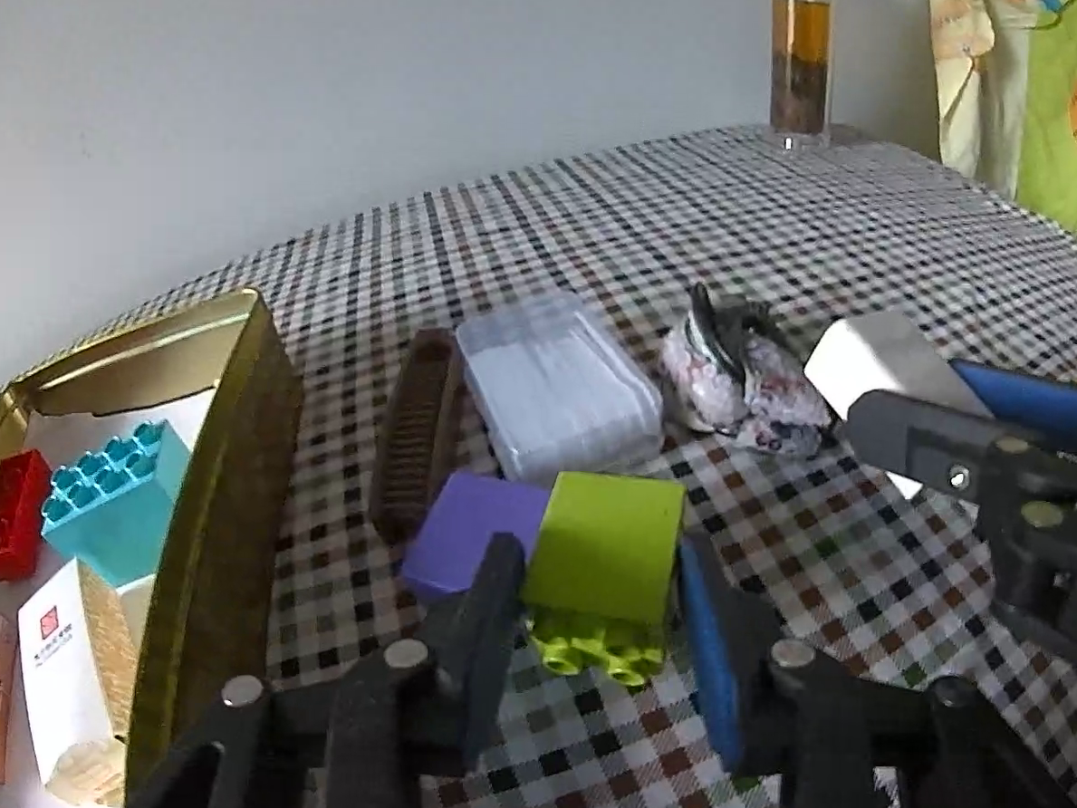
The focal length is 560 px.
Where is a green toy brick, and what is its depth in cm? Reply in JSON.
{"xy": [607, 540], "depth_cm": 11.8}
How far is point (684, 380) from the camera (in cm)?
17.9
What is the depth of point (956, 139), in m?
0.47
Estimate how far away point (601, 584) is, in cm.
11.1
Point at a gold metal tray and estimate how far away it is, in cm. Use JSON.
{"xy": [215, 572], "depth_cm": 11.8}
